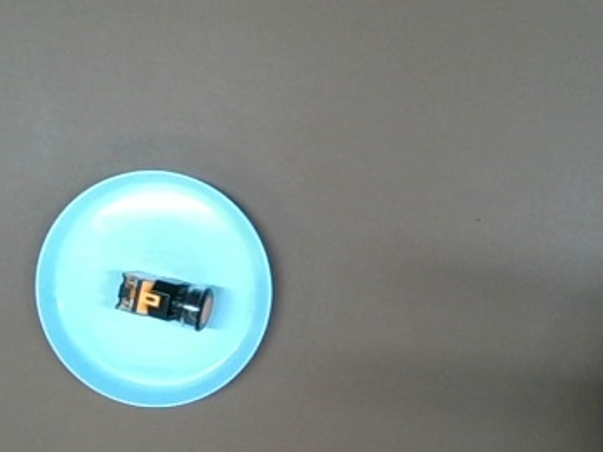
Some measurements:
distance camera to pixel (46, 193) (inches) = 21.2
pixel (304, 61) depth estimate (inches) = 21.0
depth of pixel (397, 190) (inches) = 21.1
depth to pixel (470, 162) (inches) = 21.1
